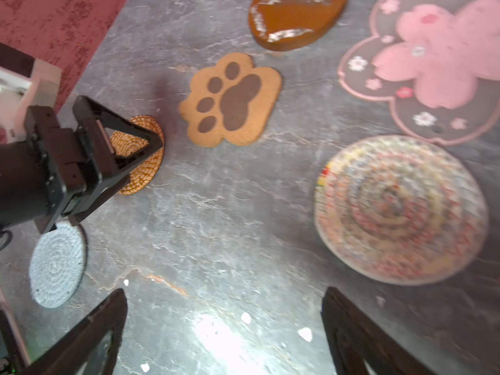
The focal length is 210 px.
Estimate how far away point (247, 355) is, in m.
0.18
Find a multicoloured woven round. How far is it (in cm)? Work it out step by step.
Pixel: (398, 208)
Edges: (401, 135), (401, 285)
Size in pixels = 285 - 135 = 150 px
Real size ~ 10.6 cm
Depth = focal length * real size / size in pixels = 210 * 10.6 / 150 = 14.8 cm
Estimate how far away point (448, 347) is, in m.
0.13
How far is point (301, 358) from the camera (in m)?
0.16
